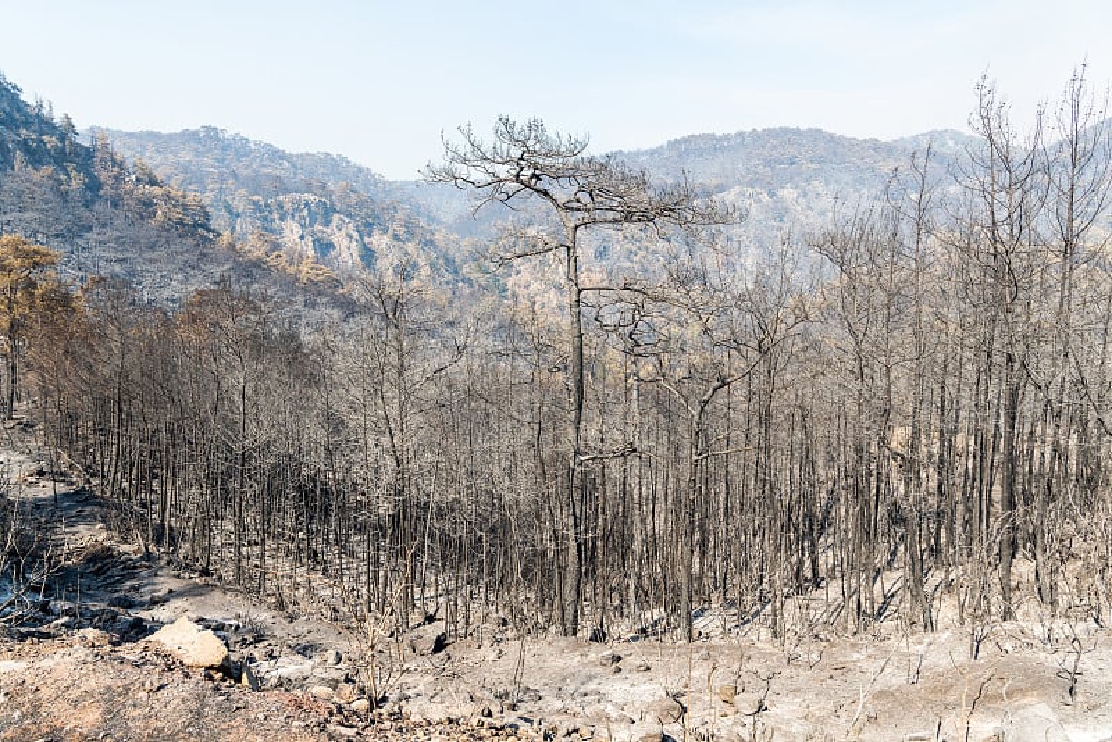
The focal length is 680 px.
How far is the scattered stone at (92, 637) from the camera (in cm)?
644.7
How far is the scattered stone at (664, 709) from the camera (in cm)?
623.8
